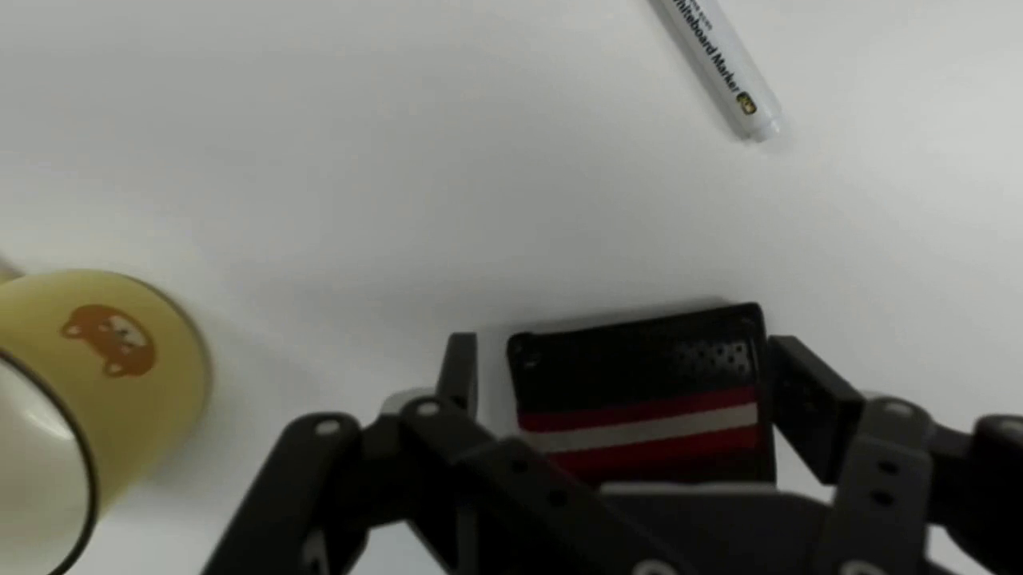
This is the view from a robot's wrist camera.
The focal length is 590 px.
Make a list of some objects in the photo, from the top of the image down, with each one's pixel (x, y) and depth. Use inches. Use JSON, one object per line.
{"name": "white whiteboard marker", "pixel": [705, 29], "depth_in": 8.5}
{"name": "black red striped wallet", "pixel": [684, 397], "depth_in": 9.3}

